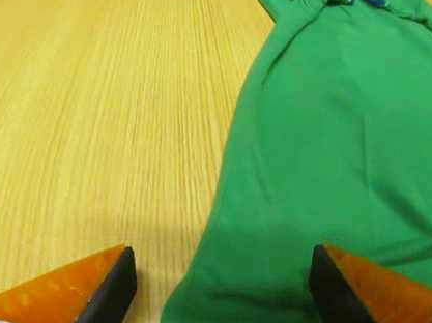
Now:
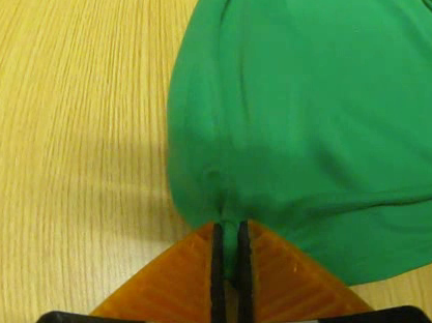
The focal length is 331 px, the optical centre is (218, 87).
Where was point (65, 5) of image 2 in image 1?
[125, 75]
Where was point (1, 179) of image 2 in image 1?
[71, 250]
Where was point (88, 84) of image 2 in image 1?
[159, 156]
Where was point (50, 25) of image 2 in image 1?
[112, 95]
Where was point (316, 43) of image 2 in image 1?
[375, 107]
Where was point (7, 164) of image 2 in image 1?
[77, 235]
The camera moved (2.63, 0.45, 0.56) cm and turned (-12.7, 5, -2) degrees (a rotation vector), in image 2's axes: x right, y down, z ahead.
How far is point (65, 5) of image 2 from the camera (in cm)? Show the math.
Same point in image 1: (125, 75)
Lens distortion: too large to triangulate
Depth ≈ 23.9 cm
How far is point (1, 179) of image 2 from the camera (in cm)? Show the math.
Same point in image 1: (71, 250)
Lens distortion: too large to triangulate
Depth ≈ 15.1 cm
